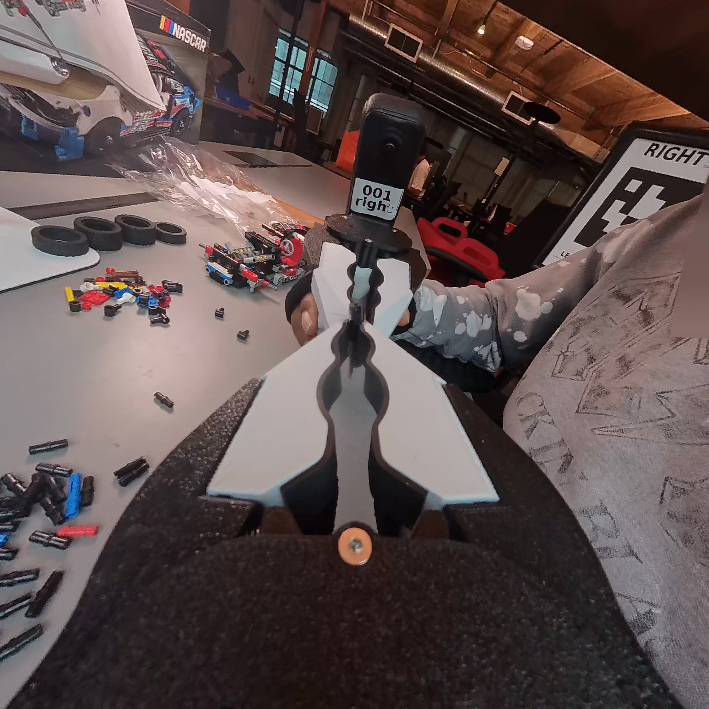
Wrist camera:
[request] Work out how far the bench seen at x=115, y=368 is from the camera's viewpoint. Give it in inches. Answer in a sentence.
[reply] From the viewpoint of this photo, the bench seen at x=115, y=368 is 9.3 inches away.
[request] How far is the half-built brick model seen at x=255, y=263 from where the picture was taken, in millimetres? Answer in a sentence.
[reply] Relative to the camera, the half-built brick model seen at x=255, y=263 sits at a depth of 405 millimetres.
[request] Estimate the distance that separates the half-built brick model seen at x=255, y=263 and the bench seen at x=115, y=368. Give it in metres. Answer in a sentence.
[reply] Going straight from the half-built brick model seen at x=255, y=263 to the bench seen at x=115, y=368 covers 0.223 metres.
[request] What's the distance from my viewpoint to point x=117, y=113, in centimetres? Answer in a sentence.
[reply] Point x=117, y=113 lies at roughly 47.5 centimetres from the camera.
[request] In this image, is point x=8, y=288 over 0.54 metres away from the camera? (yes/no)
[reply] No
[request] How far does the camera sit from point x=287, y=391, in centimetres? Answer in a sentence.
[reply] The camera is separated from point x=287, y=391 by 9.2 centimetres.
